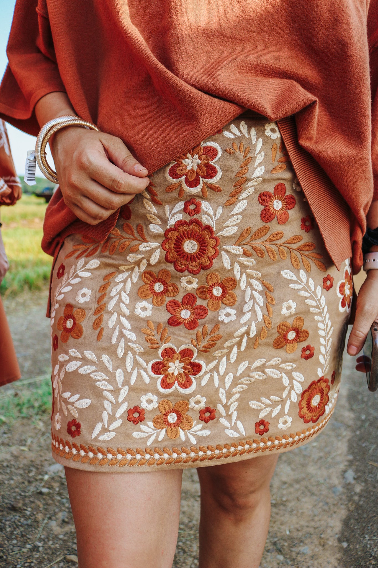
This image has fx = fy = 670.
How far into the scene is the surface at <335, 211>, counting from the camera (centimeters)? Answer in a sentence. The range from the camera to the surface at <335, 211> is 91.1 centimeters.
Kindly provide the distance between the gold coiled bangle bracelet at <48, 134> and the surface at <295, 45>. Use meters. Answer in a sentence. The Euclidean distance from the gold coiled bangle bracelet at <48, 134> to the surface at <295, 45> measures 0.329 meters.
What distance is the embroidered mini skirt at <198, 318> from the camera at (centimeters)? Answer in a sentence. Seen from the camera, the embroidered mini skirt at <198, 318> lies at a depth of 85.7 centimeters.
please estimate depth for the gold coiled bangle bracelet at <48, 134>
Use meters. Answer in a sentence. From the viewpoint of this photo, the gold coiled bangle bracelet at <48, 134> is 0.833 meters away.
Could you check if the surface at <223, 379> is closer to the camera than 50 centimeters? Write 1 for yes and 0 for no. 0
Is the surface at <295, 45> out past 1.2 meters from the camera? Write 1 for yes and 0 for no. 0
